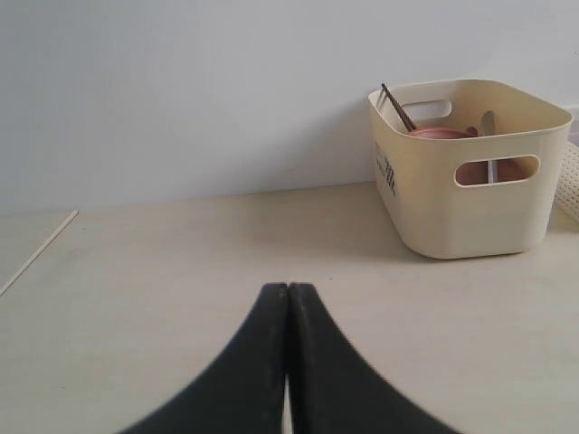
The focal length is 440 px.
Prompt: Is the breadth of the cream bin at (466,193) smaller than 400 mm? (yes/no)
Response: Yes

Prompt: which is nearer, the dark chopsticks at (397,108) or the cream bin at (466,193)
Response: The cream bin

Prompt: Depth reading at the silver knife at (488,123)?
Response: 581 mm

